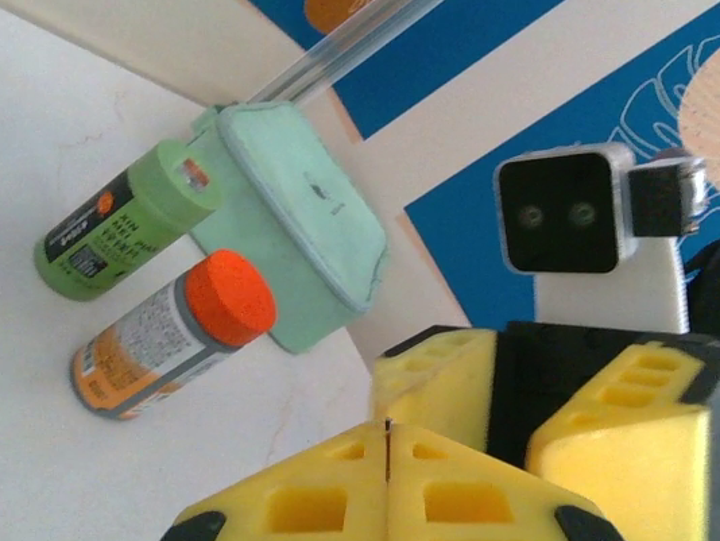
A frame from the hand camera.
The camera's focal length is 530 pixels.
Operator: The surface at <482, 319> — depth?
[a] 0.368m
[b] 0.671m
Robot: b
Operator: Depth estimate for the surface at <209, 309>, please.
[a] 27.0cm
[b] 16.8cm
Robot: a
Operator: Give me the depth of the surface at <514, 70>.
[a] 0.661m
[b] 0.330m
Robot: a
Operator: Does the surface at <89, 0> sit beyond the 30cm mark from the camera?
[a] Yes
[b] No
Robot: a
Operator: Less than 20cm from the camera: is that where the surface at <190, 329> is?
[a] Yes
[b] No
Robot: b
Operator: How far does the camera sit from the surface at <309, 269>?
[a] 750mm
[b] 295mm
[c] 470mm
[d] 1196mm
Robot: c
